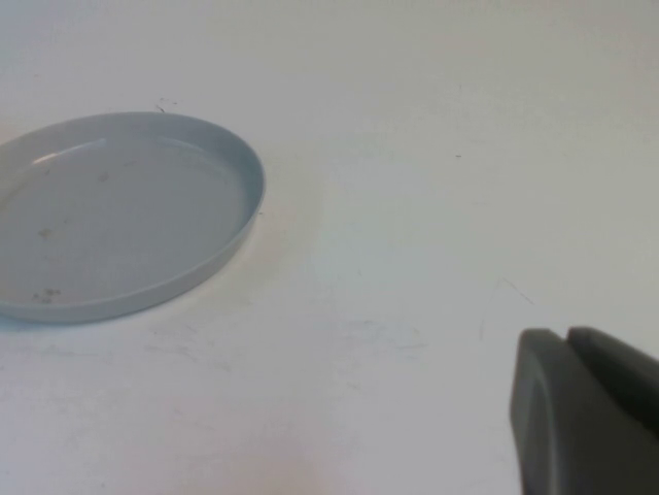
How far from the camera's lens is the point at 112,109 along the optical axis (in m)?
0.466

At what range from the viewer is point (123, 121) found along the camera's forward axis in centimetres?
42.8

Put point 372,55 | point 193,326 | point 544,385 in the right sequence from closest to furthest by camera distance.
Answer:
point 544,385, point 193,326, point 372,55

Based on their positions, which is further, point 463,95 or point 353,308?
point 463,95

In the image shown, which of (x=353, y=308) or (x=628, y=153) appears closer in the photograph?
(x=353, y=308)

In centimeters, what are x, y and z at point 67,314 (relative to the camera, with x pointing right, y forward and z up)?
(-12.2, 30.0, -2.9)

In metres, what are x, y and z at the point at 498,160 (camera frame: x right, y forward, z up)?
(0.121, 0.423, 0.064)

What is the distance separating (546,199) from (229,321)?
0.213 m

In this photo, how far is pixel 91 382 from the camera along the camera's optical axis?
28.3cm

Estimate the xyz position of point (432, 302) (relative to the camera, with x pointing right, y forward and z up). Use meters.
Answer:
(0.058, 0.322, -0.025)

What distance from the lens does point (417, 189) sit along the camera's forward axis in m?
0.397

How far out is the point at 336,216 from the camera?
376 millimetres

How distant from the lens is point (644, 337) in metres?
0.304

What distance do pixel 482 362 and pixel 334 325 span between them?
0.073 metres

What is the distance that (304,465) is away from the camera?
253 millimetres

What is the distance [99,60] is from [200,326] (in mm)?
321

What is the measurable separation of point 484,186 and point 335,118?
12.8 centimetres

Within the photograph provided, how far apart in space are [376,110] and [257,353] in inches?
9.76

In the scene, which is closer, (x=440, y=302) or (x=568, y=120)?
(x=440, y=302)

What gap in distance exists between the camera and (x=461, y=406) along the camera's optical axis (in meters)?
0.275

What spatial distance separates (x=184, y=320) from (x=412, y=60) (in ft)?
1.114

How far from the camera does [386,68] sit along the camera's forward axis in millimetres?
528

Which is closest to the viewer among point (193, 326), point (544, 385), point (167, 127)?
point (544, 385)
